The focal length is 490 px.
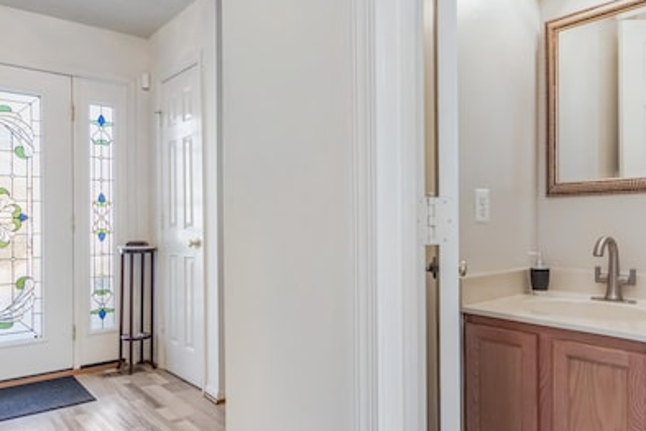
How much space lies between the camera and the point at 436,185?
1.01m

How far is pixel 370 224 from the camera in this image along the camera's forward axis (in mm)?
932

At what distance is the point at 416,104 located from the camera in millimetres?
921

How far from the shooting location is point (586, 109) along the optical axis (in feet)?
6.50

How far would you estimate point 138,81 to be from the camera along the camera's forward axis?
393cm

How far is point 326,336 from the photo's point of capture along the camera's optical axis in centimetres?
104

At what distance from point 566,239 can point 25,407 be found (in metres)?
3.14

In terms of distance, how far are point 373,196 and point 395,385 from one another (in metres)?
0.36

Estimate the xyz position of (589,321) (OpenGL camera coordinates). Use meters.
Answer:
(0.82, -0.33, -1.46)

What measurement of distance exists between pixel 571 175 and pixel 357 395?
1539 mm

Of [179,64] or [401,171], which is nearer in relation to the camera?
[401,171]

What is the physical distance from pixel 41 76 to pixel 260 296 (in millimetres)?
3105

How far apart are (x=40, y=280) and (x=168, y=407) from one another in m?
1.36

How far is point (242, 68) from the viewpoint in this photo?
4.41ft

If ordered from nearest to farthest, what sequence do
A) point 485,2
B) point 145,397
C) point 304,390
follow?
1. point 304,390
2. point 485,2
3. point 145,397

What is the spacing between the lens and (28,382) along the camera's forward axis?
11.4 ft

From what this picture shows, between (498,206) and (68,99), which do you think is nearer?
(498,206)

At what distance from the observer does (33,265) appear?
350cm

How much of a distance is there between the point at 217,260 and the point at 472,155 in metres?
1.78

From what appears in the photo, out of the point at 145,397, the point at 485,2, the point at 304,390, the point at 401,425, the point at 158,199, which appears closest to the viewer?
the point at 401,425

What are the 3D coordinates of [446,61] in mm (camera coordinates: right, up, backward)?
(260, 320, -1019)

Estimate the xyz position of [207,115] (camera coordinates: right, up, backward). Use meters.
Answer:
(-0.71, 0.62, -3.15)

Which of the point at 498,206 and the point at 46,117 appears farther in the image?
the point at 46,117
